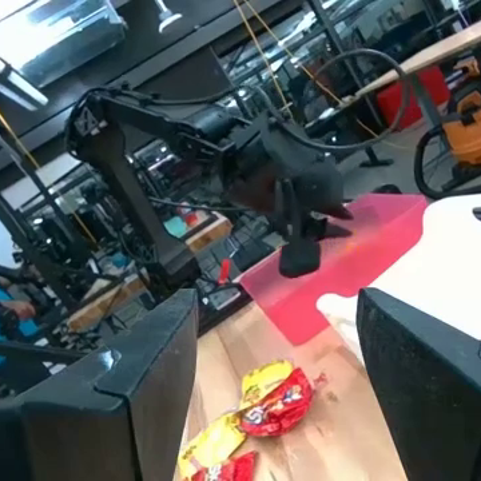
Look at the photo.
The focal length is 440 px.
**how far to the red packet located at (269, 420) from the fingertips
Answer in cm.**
34

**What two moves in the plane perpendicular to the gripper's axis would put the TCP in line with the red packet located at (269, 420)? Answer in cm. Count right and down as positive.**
[1, 25]

